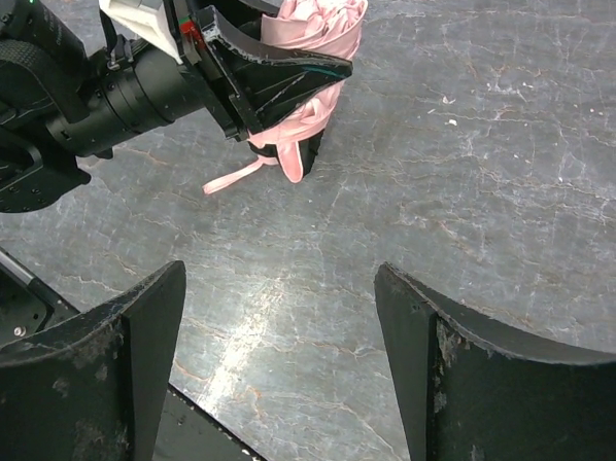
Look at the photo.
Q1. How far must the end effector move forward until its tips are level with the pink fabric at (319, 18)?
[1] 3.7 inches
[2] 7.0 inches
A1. [2] 7.0 inches

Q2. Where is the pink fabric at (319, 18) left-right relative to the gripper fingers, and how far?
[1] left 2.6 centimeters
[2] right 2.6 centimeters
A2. [2] right 2.6 centimeters

